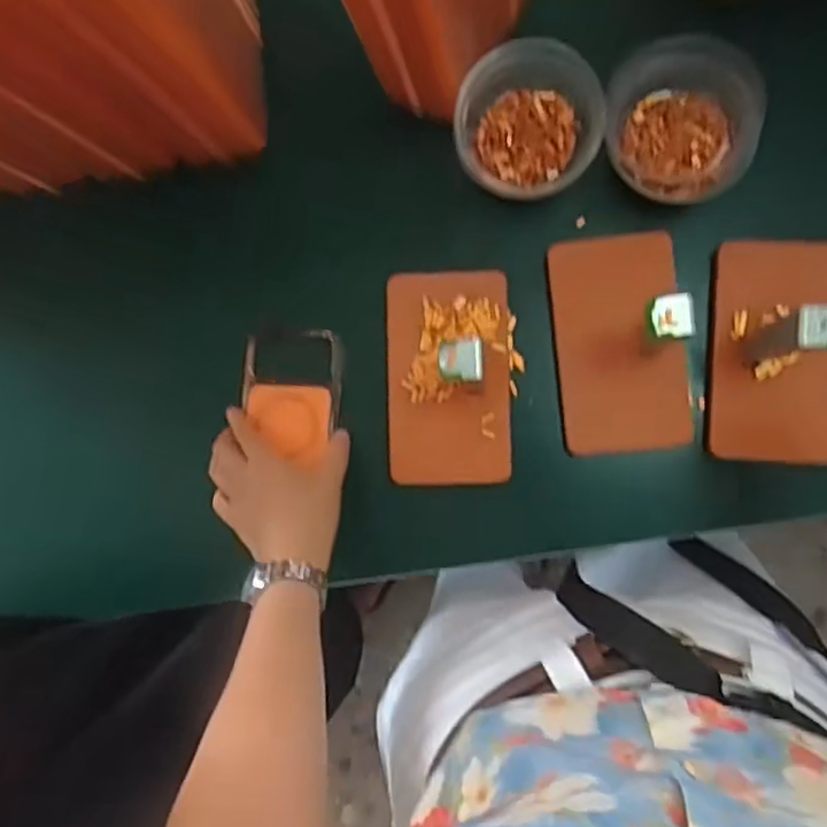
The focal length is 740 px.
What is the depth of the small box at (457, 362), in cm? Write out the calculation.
Edges: (464, 337), (464, 383)
Actual span ≈ 3.1 cm
Span in the image = 383 − 337 = 46 px
Depth = focal length × actual span / span in the image = 740 × 3.1 / 46 = 49.9 cm
